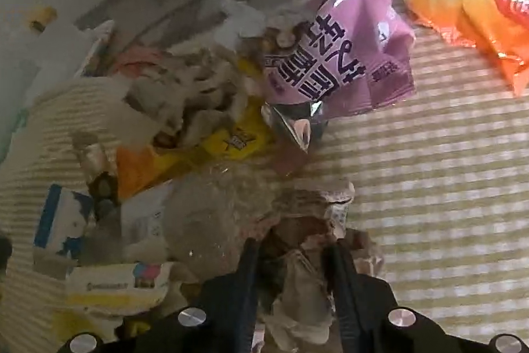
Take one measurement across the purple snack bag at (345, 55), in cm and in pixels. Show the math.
True size ≈ 5.7 cm
Edges: (309, 25), (398, 99)
Size in the image = √((398 - 309)² + (99 - 25)²) = 116 px
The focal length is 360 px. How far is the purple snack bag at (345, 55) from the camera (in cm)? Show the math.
Distance = focal length · true size / size in the image = 360 · 5.7 / 116 = 17.7 cm
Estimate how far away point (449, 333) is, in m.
0.147
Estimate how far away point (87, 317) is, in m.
0.147
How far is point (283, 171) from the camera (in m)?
0.232
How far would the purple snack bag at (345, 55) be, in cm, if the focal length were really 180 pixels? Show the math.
Distance = focal length · true size / size in the image = 180 · 5.7 / 116 = 8.8 cm
